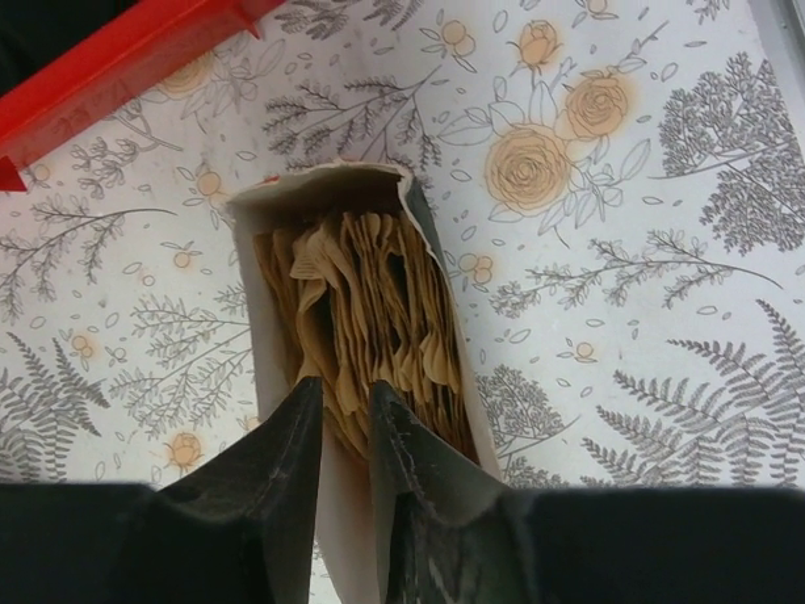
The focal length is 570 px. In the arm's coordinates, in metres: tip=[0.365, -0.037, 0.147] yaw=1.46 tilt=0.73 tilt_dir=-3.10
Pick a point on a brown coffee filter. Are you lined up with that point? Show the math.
Brown coffee filter: at (351, 272)
Where the gripper would land, going straight down: (352, 374)
Gap right in the picture ≈ 0.000 m
Gap up in the picture ≈ 0.030 m
Picture right, in the arm's axes = (cos(yaw), sin(yaw)) = (cos(1.46), sin(1.46)) = (0.111, 0.994)
Picture up, in the arm's axes = (-sin(yaw), cos(yaw)) = (-0.994, 0.111)
Move = gap right × picture right + gap up × picture up = 0.000 × (0.111, 0.994) + 0.030 × (-0.994, 0.111) = (-0.030, 0.003) m
Target = tip + move = (0.365, -0.037) + (-0.030, 0.003) = (0.335, -0.034) m
Length of the move = √((-0.030)² + 0.003²) = 0.030 m
Lined up (within 0.02 m)? 0.030 ≥ 0.02, so no
